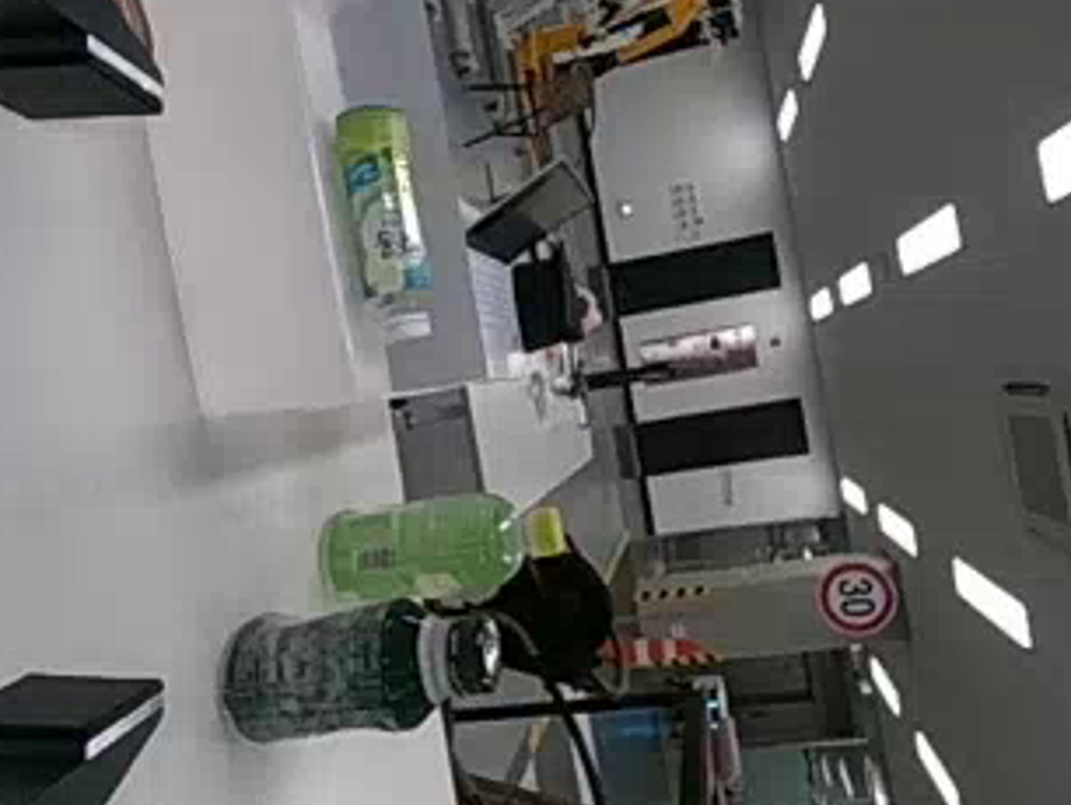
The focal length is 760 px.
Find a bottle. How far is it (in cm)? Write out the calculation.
Pixel: (348, 670)
Edges: (221, 681), (500, 658)
Size in pixels = sqrt((500 - 221)**2 + (681 - 658)**2) = 280 px
Physical size ~ 14.0 cm
Distance = focal length * physical size / size in pixels = 760 * 14.0 / 280 = 38.0 cm
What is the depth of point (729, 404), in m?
7.878
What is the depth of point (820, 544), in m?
7.886
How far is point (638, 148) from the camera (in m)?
7.803
